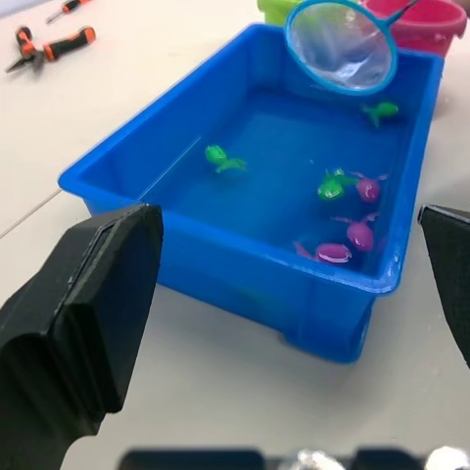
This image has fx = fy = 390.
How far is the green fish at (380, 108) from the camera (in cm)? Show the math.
True size ≈ 2.4 cm
Edge pixels: (369, 116), (390, 102)
Apparent size = sqrt((390 - 369)^2 + (116 - 102)^2) = 25 px
Distance from the camera = focal length * true size / apparent size = 390 * 2.4 / 25 = 37.4 cm
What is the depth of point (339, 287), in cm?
18.6
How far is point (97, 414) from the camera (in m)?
0.07
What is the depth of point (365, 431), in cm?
19.6
